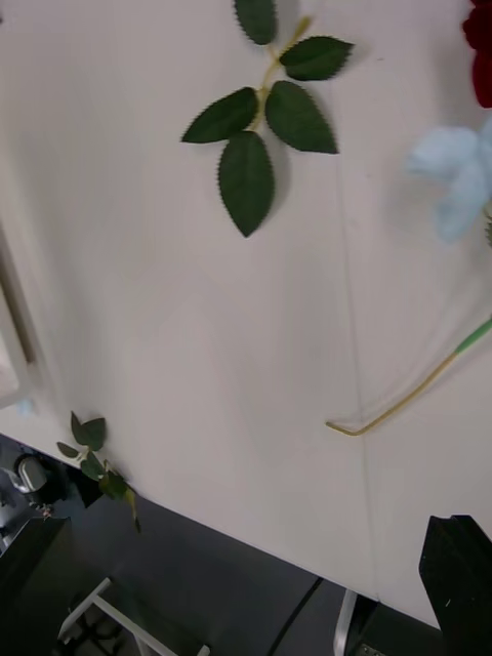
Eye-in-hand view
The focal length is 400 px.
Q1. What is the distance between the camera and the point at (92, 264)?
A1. 44.8cm

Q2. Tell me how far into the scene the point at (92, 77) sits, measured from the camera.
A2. 34.6cm

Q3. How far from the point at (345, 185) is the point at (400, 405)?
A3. 16.2cm

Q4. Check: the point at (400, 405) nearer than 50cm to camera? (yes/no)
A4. yes

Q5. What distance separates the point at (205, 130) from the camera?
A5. 27.8cm

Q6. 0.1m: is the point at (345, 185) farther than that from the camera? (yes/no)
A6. yes

